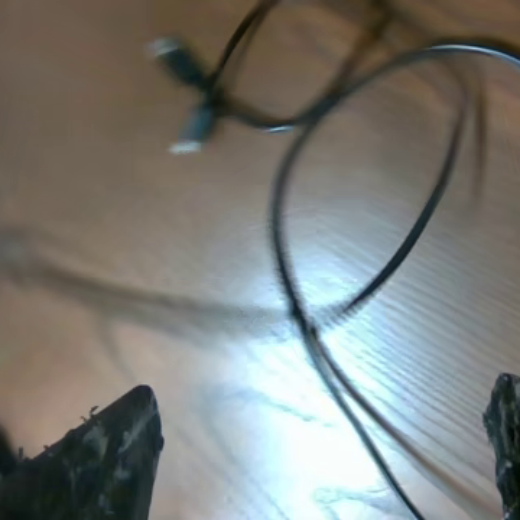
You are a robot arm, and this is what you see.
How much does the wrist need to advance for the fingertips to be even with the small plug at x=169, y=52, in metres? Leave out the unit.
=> 0.235
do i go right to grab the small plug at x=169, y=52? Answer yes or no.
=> no
